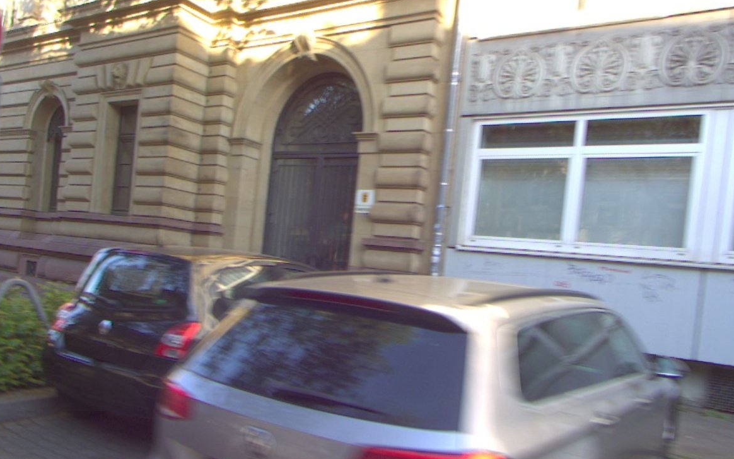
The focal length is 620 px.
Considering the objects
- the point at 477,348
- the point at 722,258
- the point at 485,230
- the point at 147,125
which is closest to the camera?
the point at 477,348

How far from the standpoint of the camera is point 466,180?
959 centimetres

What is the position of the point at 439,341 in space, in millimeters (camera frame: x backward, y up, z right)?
(-2140, -377, 254)

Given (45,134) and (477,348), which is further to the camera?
(45,134)

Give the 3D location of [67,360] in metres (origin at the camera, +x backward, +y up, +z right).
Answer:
(-4.71, -0.96, -2.30)

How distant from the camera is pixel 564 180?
9.02 meters

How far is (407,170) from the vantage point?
983 centimetres

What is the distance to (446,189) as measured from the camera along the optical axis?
31.6 feet

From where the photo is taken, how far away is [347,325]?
2.32 meters

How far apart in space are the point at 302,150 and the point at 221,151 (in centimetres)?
248

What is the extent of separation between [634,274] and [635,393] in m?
4.91

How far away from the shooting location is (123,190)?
1322 cm

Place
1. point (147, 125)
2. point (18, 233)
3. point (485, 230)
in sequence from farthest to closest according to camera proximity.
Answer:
1. point (18, 233)
2. point (147, 125)
3. point (485, 230)

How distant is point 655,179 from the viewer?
27.4 ft

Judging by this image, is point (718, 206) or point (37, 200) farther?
point (37, 200)

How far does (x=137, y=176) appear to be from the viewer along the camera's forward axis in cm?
1207

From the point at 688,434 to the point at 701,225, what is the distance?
105 inches

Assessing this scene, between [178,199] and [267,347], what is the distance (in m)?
9.98

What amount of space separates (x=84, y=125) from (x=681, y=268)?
11445 millimetres

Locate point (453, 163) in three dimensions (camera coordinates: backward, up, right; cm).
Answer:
(-966, 95, 133)

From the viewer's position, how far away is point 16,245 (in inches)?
567

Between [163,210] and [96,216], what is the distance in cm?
196
